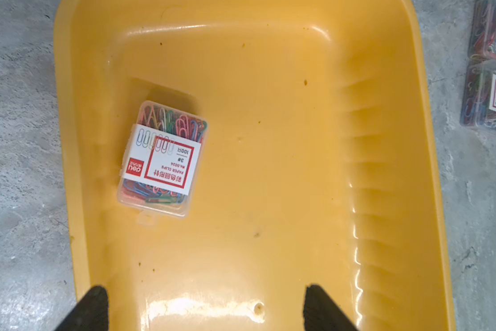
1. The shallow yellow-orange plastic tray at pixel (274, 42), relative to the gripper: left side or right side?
Right
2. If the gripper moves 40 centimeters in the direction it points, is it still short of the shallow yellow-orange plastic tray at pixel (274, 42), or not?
No
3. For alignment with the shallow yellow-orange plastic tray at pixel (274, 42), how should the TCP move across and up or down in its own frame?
Right 6.1 centimeters, up 3.1 centimeters
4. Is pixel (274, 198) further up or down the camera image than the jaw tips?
Up
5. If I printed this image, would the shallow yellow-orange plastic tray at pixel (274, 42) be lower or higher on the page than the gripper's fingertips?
Higher
